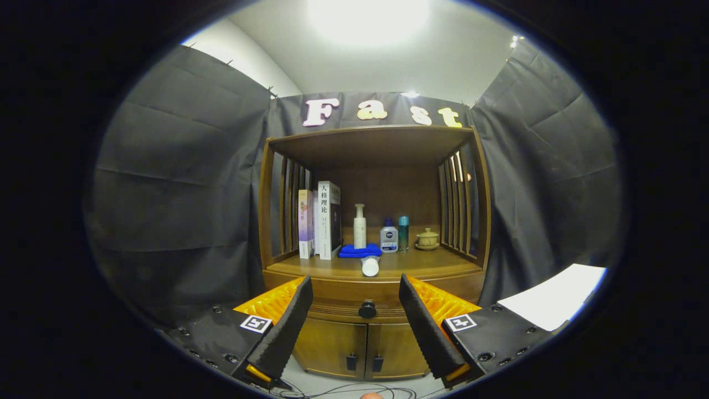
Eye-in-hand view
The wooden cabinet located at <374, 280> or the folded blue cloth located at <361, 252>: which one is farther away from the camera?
The folded blue cloth.
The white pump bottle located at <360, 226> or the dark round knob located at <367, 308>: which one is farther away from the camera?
The white pump bottle.
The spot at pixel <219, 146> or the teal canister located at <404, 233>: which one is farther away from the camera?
The spot at pixel <219, 146>.
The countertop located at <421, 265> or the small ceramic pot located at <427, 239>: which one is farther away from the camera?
The small ceramic pot.
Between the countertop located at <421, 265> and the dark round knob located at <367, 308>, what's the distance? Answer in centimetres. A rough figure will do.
About 20 centimetres.
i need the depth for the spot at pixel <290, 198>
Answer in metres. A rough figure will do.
About 0.55 metres.
